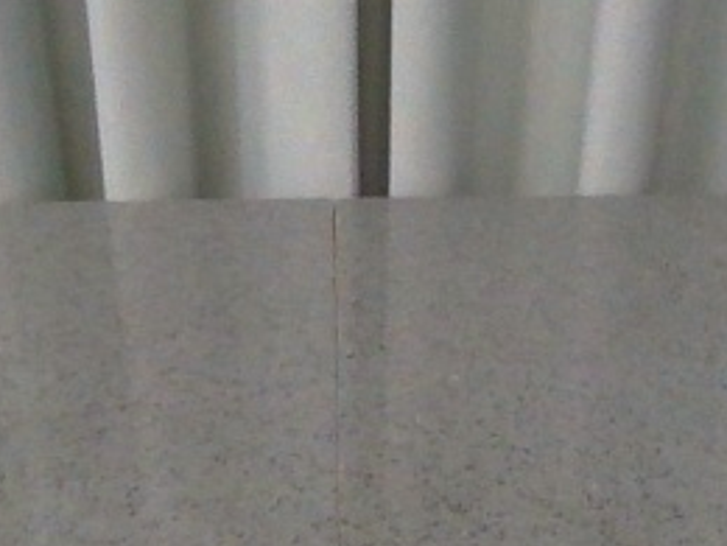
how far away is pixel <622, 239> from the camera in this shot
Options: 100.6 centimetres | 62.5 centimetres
62.5 centimetres
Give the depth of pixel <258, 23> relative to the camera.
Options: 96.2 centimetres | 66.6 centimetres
66.6 centimetres
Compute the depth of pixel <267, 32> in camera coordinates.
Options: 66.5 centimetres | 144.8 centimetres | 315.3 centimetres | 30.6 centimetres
66.5 centimetres
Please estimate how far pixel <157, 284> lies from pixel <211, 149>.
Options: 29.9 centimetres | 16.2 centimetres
16.2 centimetres
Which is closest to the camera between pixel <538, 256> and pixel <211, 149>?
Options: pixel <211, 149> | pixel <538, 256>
pixel <538, 256>
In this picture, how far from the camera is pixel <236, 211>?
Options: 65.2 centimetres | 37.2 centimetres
65.2 centimetres
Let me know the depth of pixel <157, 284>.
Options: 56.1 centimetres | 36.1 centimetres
56.1 centimetres
